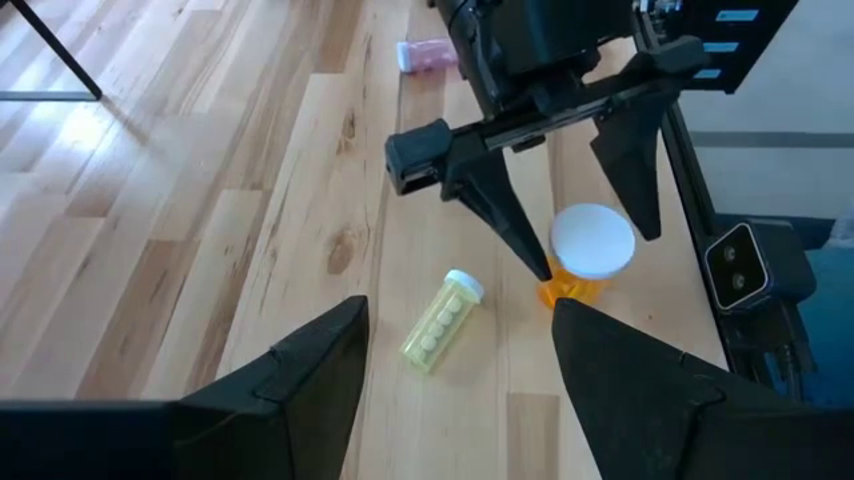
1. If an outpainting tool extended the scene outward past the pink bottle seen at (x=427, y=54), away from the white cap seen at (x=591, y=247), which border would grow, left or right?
left
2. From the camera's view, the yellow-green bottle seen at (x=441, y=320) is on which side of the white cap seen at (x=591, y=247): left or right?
left
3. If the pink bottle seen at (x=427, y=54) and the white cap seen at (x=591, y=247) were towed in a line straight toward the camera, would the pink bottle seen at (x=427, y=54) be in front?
no
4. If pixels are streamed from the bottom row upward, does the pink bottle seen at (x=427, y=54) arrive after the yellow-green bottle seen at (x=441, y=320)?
yes
